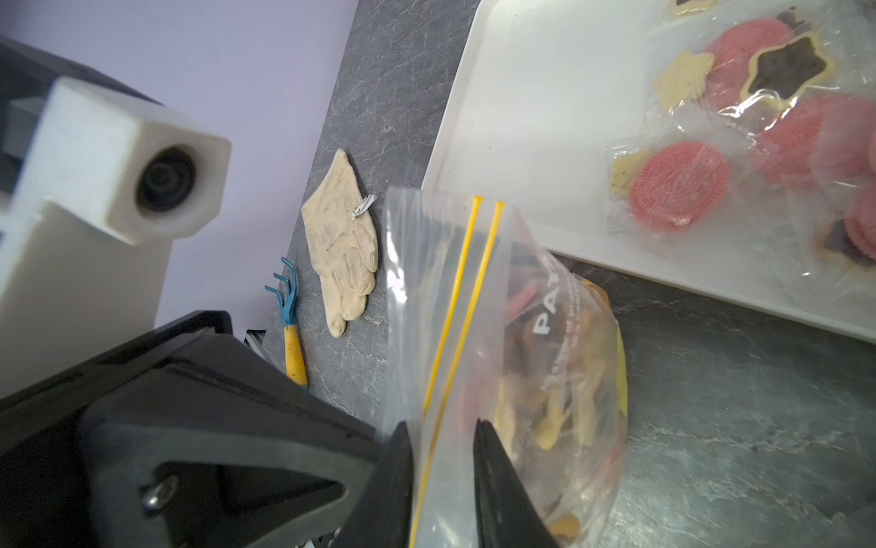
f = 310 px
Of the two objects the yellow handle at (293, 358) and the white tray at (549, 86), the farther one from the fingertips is the yellow handle.
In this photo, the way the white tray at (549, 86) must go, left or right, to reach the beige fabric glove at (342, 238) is left.
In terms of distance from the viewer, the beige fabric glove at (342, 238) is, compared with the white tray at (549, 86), farther.
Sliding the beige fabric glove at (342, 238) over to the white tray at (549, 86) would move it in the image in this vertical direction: up.
